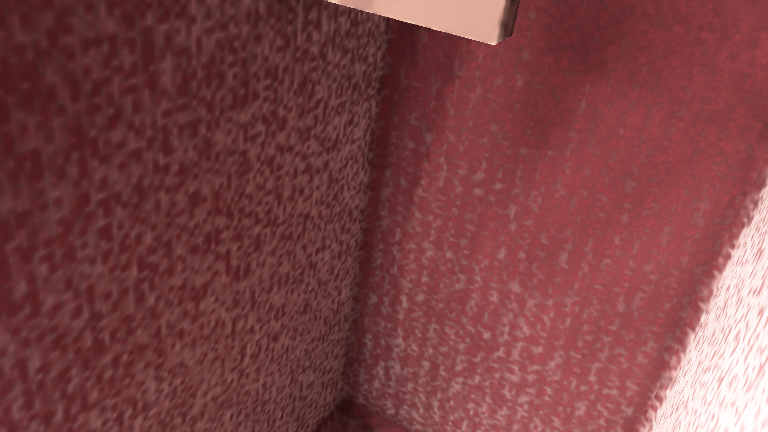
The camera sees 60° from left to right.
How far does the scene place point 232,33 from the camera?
49.0 cm

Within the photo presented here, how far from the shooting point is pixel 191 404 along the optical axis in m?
0.62

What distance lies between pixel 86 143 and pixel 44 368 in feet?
0.51

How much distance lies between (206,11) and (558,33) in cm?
35.3

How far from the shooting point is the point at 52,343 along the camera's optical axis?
435 millimetres

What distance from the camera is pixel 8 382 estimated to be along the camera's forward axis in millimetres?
413

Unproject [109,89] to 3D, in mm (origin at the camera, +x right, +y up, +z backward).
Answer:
(-168, 77, -405)

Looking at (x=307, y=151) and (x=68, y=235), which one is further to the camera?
(x=307, y=151)

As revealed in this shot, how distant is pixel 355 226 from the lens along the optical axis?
0.82 m

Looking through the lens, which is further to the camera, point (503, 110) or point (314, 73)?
point (503, 110)

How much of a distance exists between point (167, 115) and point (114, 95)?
0.168ft

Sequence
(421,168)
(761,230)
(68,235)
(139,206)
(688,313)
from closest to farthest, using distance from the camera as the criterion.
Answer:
(68,235)
(139,206)
(761,230)
(688,313)
(421,168)

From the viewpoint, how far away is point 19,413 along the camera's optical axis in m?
0.43

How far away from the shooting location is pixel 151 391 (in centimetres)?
55.4

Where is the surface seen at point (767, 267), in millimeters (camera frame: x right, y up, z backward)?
(270, -36, -466)

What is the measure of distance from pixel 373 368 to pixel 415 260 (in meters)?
0.21

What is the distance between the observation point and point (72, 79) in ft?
1.24

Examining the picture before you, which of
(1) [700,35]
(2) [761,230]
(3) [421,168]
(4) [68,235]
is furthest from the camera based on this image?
(3) [421,168]

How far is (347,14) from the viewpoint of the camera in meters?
0.63

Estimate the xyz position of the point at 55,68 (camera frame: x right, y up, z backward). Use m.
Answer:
(-0.182, 0.082, -0.366)

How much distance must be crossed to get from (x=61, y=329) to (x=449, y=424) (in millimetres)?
616

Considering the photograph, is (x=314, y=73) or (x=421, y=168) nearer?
(x=314, y=73)

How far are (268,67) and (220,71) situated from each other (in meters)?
0.06
